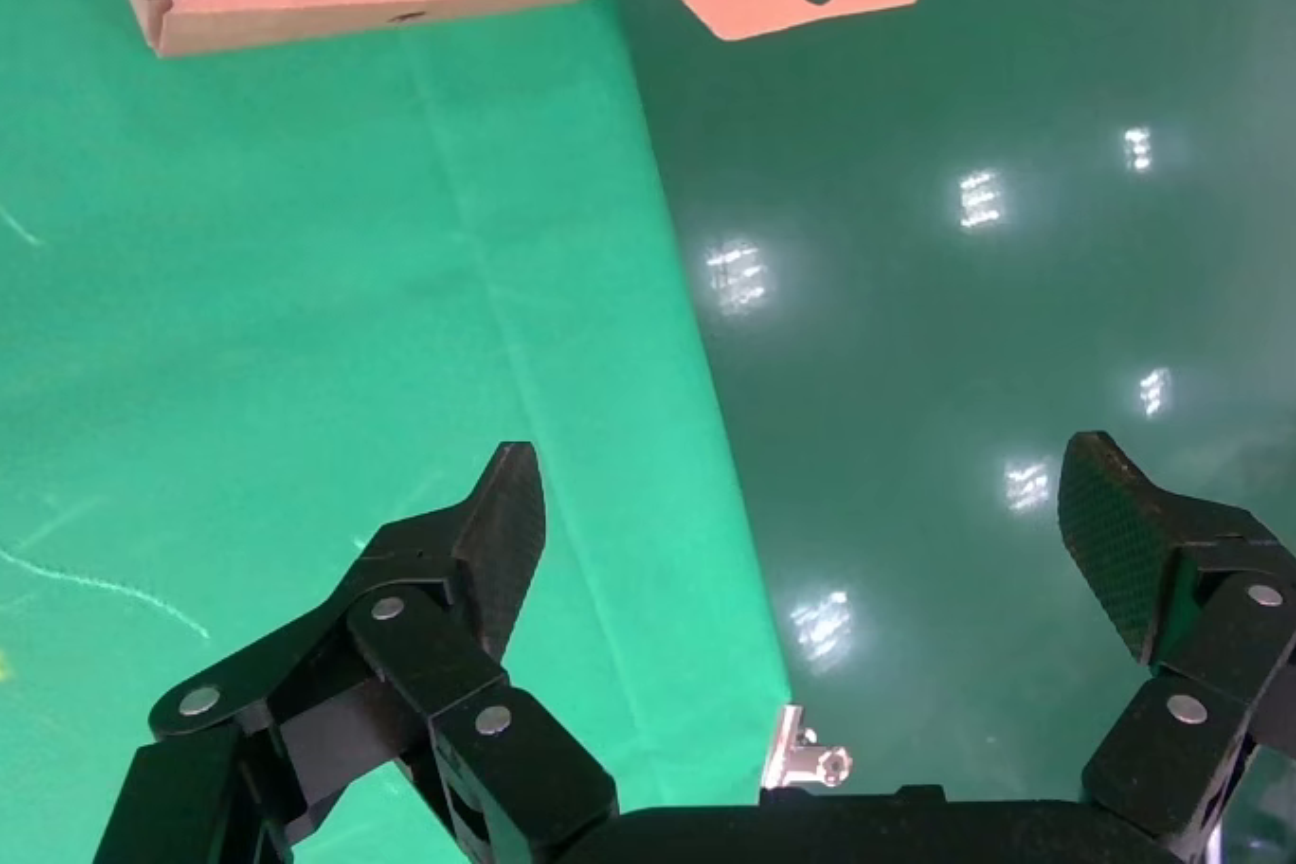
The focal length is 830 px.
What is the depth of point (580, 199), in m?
0.40
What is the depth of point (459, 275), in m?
0.37
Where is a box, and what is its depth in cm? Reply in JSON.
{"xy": [198, 19], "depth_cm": 27.6}
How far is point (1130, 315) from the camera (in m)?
0.77
